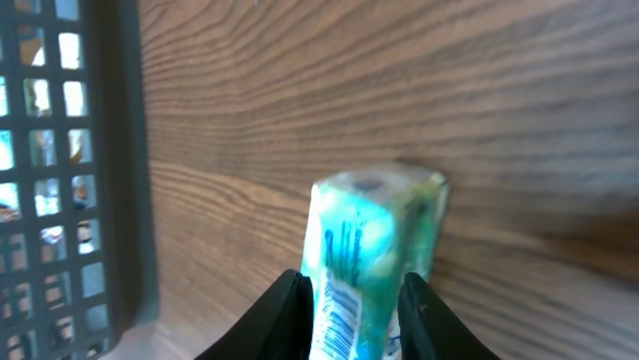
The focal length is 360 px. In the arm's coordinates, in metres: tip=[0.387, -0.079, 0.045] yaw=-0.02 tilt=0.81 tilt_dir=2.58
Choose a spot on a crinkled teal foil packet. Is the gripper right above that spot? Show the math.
Crinkled teal foil packet: pixel (378, 204)
Going straight down, the gripper lands at: (359, 284)
Offset right in the image ≈ 0.004 m
Offset up in the image ≈ 0.022 m
Image right, in the arm's axes = (cos(yaw), sin(yaw)) = (cos(-0.02), sin(-0.02)) = (1.000, -0.020)
Image up, in the arm's axes = (-sin(yaw), cos(yaw)) = (0.020, 1.000)
Move = offset right · image right + offset up · image up = 0.004 · (1.000, -0.020) + 0.022 · (0.020, 1.000) = (0.004, 0.022) m
New position = tip + move = (0.387, -0.079) + (0.004, 0.022) = (0.391, -0.057) m
Distance to move = √(0.004² + 0.022²) = 0.022 m
Lined up (within 0.02 m)? 0.022 ≥ 0.02, so no
